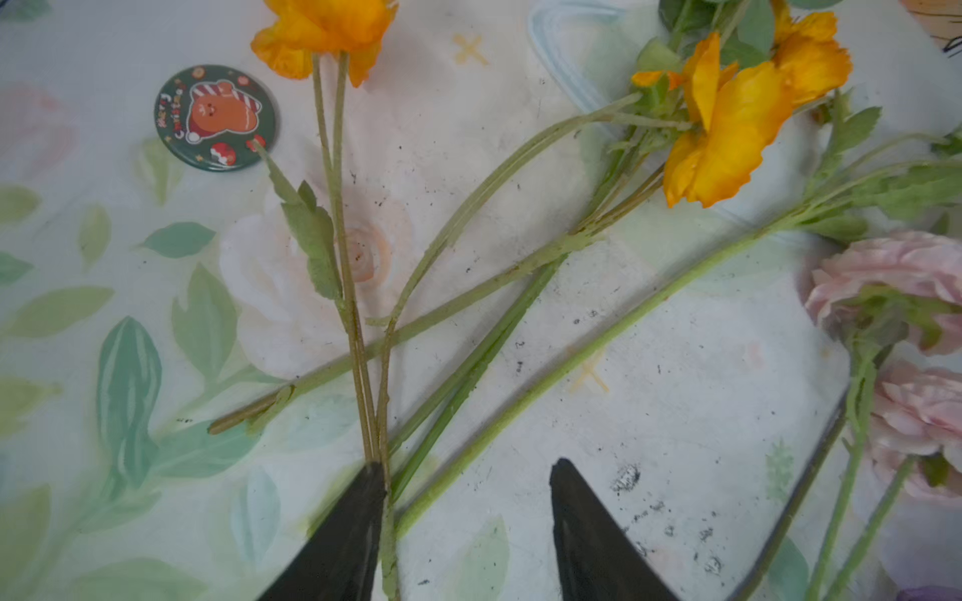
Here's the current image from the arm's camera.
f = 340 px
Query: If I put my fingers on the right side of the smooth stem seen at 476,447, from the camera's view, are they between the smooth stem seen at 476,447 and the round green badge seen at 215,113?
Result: No.
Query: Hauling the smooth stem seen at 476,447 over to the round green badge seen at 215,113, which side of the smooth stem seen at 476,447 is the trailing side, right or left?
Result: Right.
